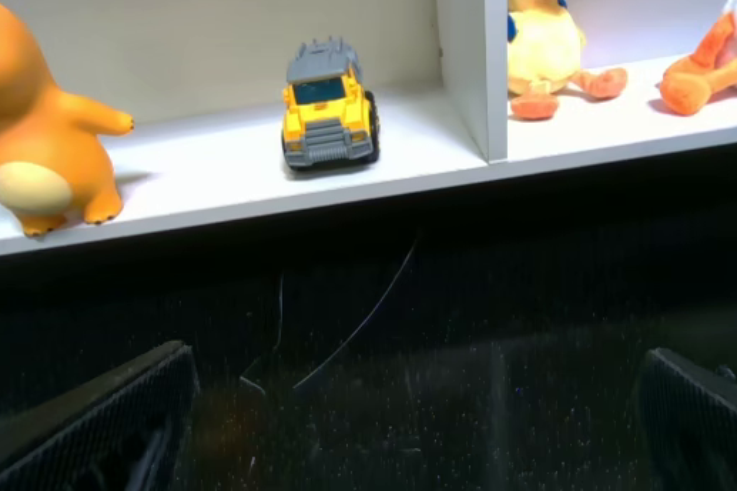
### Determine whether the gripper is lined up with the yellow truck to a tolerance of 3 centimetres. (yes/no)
no

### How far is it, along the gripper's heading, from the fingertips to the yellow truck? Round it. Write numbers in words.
twenty-three centimetres

